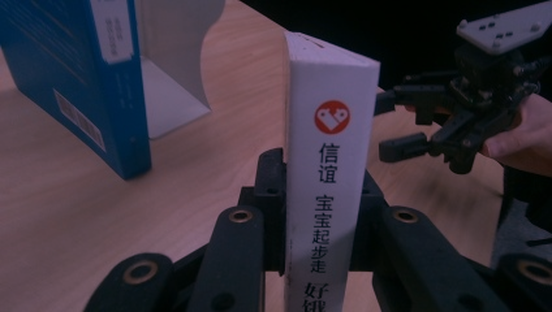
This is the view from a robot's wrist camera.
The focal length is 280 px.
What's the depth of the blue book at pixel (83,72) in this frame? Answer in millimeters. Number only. 186
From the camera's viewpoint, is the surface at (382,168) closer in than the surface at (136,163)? Nope.
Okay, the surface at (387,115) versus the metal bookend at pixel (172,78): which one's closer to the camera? metal bookend at pixel (172,78)
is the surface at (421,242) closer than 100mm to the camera Yep.
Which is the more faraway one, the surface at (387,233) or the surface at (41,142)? surface at (41,142)
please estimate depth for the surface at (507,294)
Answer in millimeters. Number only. 57
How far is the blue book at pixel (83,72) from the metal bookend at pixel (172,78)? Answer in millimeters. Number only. 182
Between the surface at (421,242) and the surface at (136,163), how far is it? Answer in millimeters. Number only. 245
